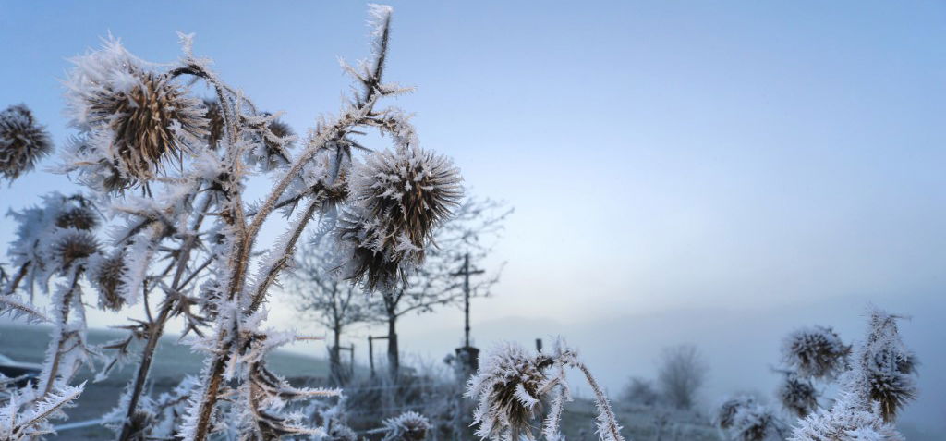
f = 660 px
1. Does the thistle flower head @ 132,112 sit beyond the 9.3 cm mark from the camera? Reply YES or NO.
YES
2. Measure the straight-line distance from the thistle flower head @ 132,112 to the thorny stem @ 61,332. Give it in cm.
18.1 cm
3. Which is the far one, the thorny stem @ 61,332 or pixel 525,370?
The thorny stem @ 61,332
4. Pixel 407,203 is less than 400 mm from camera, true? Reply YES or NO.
YES
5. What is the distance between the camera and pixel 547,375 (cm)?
22.2 cm
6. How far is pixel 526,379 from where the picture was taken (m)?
0.218 m
